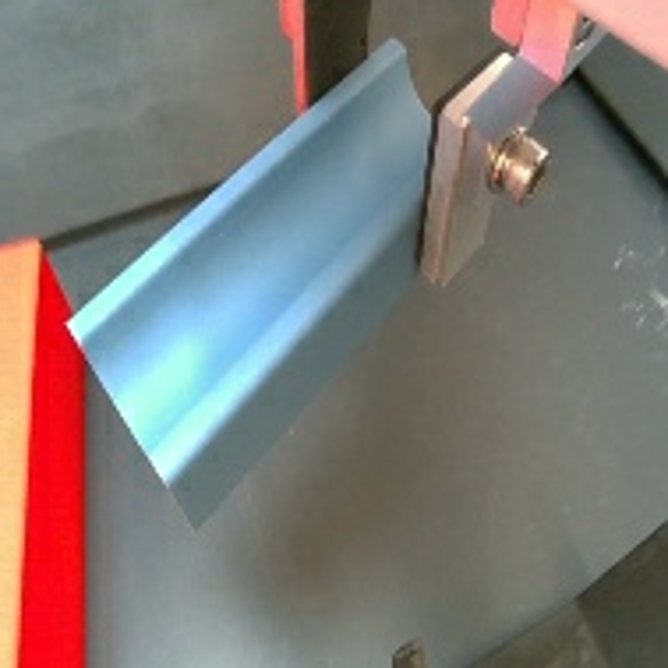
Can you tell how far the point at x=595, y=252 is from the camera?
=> 11.0 inches
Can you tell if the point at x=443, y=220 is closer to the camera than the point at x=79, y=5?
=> yes
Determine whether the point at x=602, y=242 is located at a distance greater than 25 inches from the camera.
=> no
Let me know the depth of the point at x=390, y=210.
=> 4.9 inches
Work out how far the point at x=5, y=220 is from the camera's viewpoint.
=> 10.8 inches
